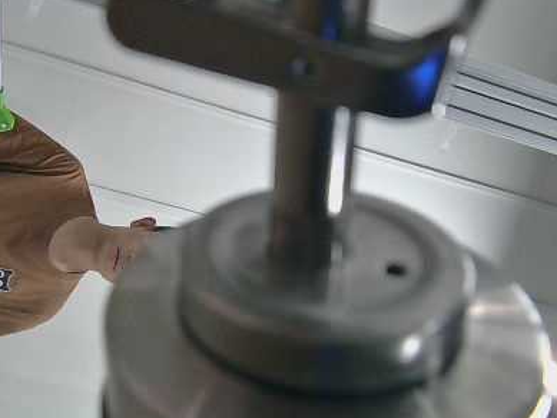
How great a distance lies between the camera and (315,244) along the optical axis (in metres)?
0.146

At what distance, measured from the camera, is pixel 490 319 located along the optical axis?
15.5 centimetres

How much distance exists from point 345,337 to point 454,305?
25mm

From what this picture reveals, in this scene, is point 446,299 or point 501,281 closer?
point 446,299

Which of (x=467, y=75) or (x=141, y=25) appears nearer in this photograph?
(x=141, y=25)

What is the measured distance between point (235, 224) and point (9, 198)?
144.7 centimetres

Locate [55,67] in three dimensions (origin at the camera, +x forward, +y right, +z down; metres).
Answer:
(2.335, -0.810, -0.513)

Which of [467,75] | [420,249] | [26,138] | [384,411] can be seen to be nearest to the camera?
[384,411]

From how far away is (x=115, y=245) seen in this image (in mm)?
1551

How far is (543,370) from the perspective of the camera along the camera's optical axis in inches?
5.78

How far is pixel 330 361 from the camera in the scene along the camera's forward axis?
0.420 ft

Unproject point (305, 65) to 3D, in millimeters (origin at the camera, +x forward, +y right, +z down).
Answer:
(130, 5, -28)

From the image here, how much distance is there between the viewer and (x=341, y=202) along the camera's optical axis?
14.7 cm

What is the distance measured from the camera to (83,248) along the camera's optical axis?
157.7 cm

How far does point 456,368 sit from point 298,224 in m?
0.044

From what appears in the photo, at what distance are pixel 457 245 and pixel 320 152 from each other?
0.140ft

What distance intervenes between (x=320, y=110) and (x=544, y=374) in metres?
0.073

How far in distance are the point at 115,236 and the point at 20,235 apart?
8.63 inches

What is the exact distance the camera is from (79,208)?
5.219 ft

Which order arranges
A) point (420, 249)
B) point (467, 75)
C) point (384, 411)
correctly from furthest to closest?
point (467, 75) > point (420, 249) > point (384, 411)

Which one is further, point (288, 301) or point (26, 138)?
point (26, 138)

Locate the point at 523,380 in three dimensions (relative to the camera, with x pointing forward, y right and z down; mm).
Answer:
(142, 50, 35)

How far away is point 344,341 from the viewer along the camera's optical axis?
12.8 cm
